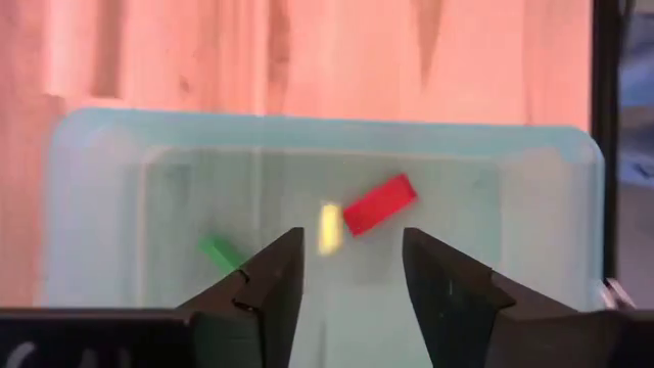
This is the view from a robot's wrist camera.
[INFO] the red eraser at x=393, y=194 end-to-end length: 4.9 cm
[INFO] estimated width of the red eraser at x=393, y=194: 2.0 cm
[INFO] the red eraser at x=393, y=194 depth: 21.5 cm
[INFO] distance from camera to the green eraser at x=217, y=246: 20.4 cm
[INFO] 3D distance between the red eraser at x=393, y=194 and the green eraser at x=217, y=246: 11.6 cm
